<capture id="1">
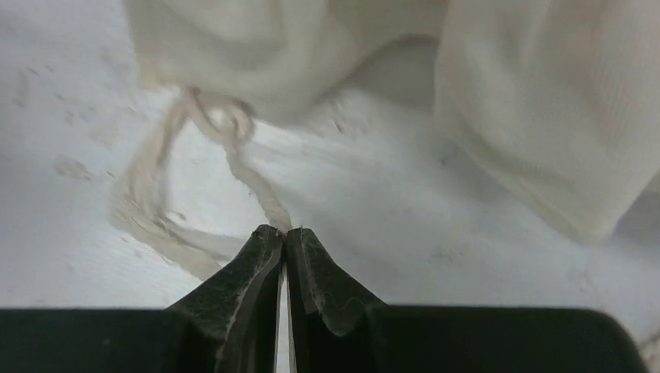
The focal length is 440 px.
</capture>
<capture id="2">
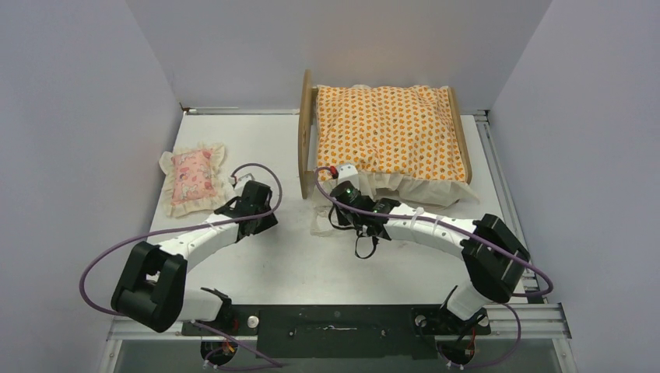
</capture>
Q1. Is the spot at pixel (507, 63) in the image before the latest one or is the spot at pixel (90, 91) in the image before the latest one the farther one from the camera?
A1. the spot at pixel (90, 91) in the image before the latest one

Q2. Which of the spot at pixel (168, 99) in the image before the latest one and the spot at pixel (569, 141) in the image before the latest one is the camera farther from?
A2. the spot at pixel (168, 99) in the image before the latest one

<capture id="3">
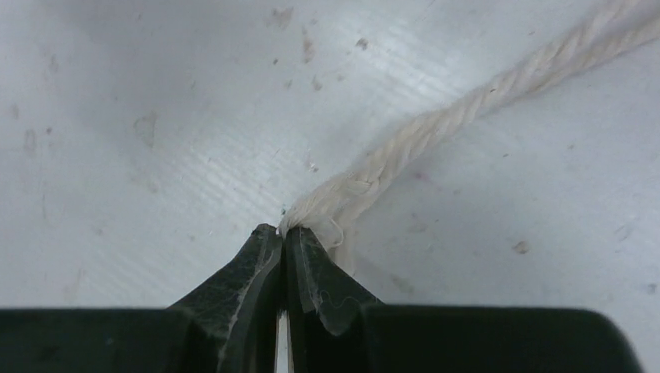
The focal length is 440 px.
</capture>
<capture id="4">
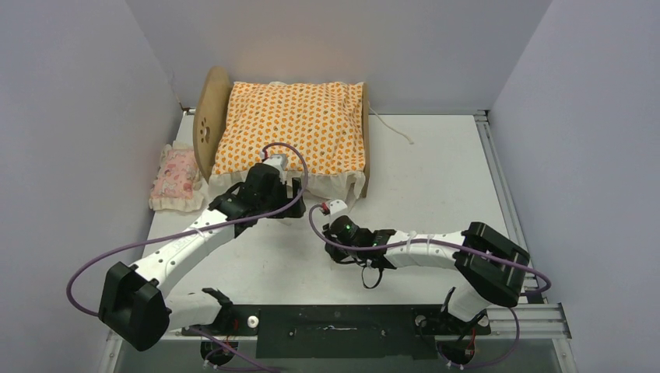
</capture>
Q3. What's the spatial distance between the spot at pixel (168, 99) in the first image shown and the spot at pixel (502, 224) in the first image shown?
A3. approx. 18.9 centimetres

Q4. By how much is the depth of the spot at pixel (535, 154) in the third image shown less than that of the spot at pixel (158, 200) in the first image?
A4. 6.8 centimetres

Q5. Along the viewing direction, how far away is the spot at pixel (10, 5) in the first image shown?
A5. approx. 21.8 centimetres

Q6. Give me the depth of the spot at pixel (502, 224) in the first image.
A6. approx. 23.7 centimetres

